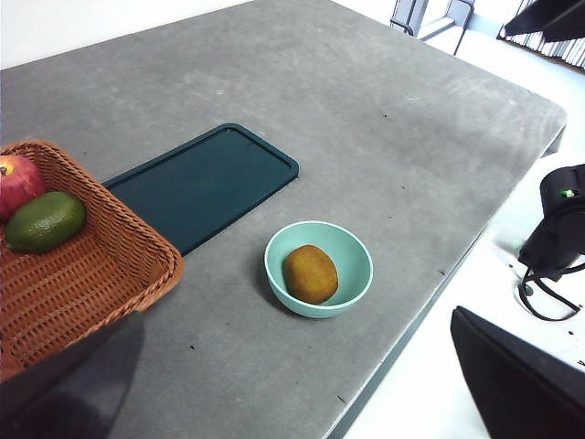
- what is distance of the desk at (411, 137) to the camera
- The depth is 0.74 metres.
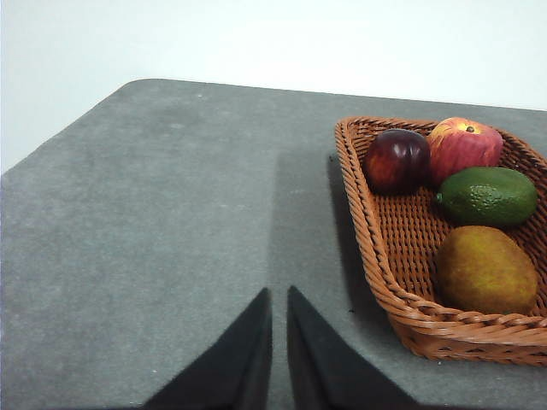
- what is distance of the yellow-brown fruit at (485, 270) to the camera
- The depth is 0.24 metres.
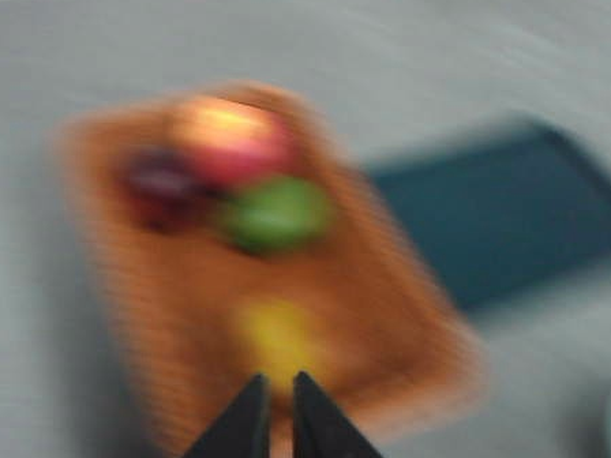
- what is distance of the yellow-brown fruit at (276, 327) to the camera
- The depth is 0.39 metres.
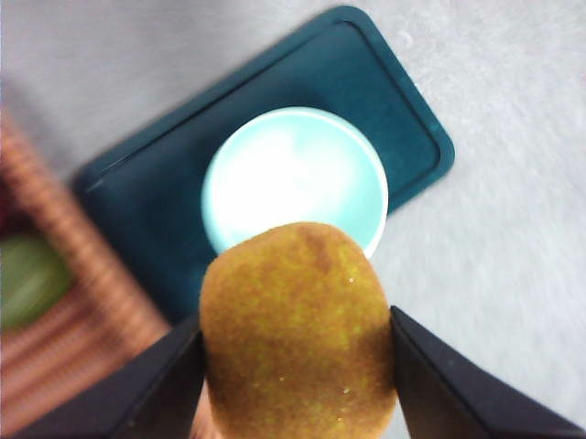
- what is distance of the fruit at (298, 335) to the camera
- The depth is 0.10 metres.
